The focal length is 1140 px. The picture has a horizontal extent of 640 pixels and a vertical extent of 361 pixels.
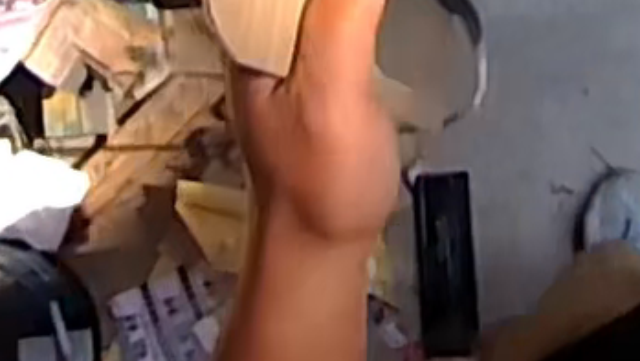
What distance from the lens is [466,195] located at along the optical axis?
1.673m

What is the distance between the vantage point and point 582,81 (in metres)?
1.625

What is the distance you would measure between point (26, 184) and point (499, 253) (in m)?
0.751

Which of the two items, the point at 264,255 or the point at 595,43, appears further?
the point at 595,43

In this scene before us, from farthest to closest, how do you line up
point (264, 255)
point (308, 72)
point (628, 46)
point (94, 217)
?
point (94, 217) → point (628, 46) → point (264, 255) → point (308, 72)

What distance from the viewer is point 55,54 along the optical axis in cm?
167.3

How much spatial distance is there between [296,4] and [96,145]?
1456 millimetres

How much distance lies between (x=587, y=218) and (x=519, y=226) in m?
0.115

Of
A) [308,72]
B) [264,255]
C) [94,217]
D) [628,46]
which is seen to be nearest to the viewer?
[308,72]

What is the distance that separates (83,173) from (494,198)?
0.649 meters

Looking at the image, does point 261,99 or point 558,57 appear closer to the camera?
point 261,99

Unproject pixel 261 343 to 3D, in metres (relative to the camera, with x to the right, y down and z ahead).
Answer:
(-0.022, 0.063, 0.447)

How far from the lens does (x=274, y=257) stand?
1.419 feet

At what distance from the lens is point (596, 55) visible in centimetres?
161.1

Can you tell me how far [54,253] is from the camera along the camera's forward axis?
1.858 metres

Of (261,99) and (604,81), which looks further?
(604,81)

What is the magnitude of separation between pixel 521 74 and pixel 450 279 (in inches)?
12.64

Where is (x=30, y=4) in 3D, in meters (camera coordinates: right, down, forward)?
(-0.385, -0.235, 1.544)

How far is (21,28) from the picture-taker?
160.4cm

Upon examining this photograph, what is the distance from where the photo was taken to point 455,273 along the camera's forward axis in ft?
5.533

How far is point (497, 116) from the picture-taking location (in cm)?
165.4

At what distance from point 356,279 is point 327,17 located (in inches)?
4.38

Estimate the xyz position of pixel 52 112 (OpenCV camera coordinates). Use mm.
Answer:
(-408, -105, 1777)
